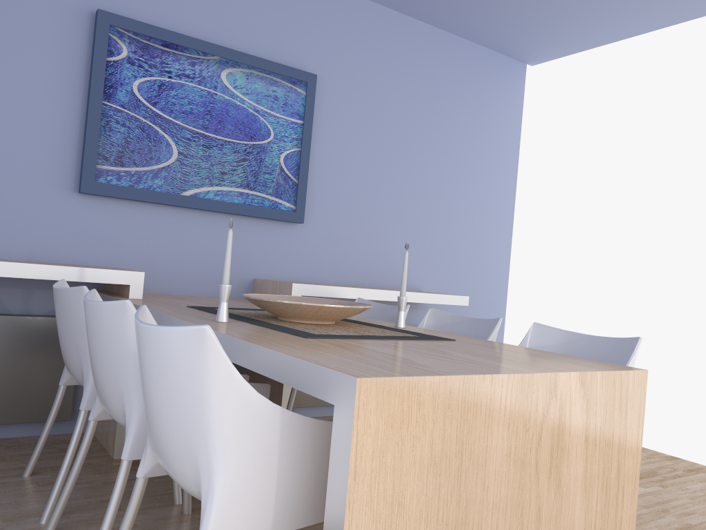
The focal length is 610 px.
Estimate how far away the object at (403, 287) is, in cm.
246.3
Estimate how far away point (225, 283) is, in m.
2.011
